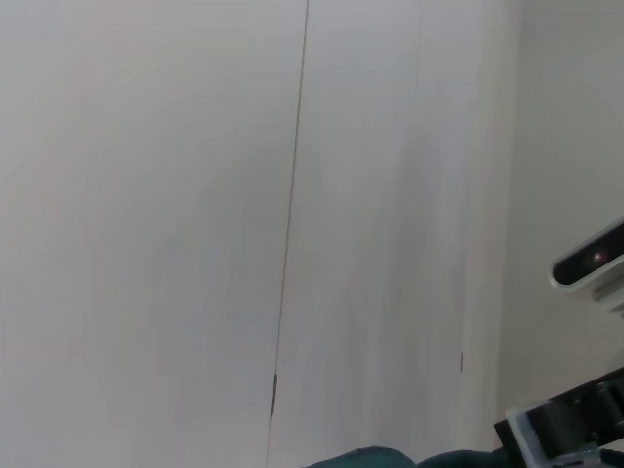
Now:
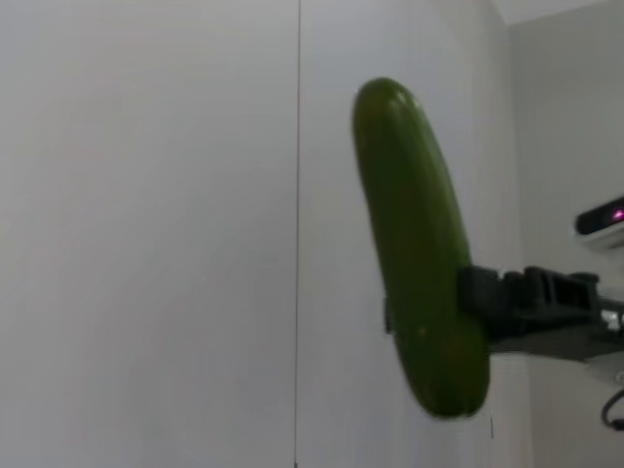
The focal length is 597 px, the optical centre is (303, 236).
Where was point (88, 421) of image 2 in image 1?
[80, 312]
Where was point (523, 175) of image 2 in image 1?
[520, 119]
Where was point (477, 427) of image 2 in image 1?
[447, 358]
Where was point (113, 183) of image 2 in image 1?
[114, 76]
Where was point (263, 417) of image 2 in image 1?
[248, 327]
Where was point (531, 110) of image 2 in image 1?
[537, 52]
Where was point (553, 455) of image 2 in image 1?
[515, 392]
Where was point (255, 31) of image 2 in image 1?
out of view
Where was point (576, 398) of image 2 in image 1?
[544, 340]
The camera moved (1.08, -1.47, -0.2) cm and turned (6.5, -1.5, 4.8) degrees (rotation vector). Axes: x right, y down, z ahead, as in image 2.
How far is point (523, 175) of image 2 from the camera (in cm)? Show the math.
Same point in image 1: (520, 119)
Lens distortion: small
Corrected for the turn = (520, 119) rotated by (-6.5, 1.5, -4.8) degrees = (526, 169)
Disparity in y = 169 - 175 = -6 px, too small to triangulate
Depth ≈ 168.4 cm
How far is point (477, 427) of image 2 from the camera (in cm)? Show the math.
Same point in image 1: (447, 358)
Lens distortion: small
Corrected for the turn = (447, 358) rotated by (-6.5, 1.5, -4.8) degrees = (481, 418)
Disparity in y = 418 - 427 = -9 px, too small to triangulate
Depth ≈ 115.8 cm
